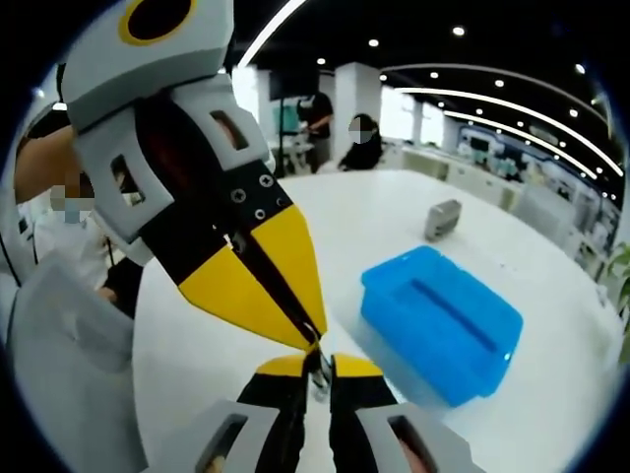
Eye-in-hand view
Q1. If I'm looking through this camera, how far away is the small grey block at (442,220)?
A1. 0.34 m.

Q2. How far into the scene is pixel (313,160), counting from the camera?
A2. 2.20 m.

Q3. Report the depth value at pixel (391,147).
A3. 2.60 m.

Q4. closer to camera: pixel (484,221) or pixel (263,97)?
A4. Pixel (484,221).

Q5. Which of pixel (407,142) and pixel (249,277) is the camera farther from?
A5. Pixel (407,142).

